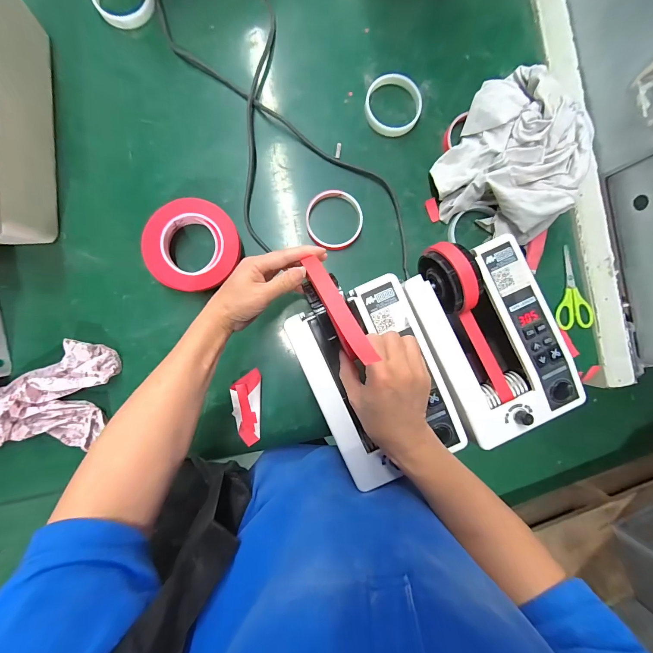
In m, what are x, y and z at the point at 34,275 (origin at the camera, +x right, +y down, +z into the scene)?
(-0.422, -0.074, 0.454)

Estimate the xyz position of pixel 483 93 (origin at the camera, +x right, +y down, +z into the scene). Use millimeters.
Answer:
(223, -330, 445)

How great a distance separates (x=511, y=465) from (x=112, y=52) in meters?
1.667

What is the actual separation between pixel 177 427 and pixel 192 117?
1.453ft

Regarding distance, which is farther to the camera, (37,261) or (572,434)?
(572,434)

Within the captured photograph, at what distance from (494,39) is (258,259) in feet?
1.724

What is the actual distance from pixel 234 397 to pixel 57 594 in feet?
0.921

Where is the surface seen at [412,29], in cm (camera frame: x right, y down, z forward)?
(13.2, -45.6, 48.2)

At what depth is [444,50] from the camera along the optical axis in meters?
0.486

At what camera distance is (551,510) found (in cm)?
125.0

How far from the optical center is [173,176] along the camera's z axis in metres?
0.466

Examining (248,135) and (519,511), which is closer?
(248,135)

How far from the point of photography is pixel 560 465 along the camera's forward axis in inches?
50.14

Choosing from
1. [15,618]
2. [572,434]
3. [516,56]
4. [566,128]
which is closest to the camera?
[15,618]

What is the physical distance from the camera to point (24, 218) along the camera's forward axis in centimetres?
38.7

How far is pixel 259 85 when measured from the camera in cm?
46.3

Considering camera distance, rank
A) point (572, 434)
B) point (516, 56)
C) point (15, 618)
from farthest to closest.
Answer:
point (572, 434)
point (516, 56)
point (15, 618)

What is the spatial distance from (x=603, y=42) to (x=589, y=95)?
0.206 feet

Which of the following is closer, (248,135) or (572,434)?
(248,135)

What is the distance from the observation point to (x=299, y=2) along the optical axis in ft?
1.546

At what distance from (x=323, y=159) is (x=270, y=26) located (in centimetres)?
21.0

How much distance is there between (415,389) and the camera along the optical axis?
11.18 inches

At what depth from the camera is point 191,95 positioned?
0.462 meters
